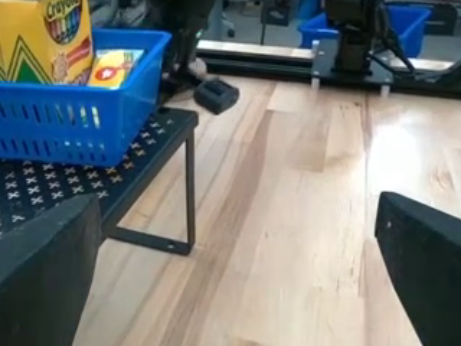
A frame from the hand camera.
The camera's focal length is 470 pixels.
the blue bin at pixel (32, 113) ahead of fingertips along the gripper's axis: 6.4 in
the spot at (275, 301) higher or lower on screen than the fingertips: lower
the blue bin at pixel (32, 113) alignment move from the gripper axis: left by 4.3 in / down by 1.0 in
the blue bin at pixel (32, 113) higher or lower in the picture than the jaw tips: higher
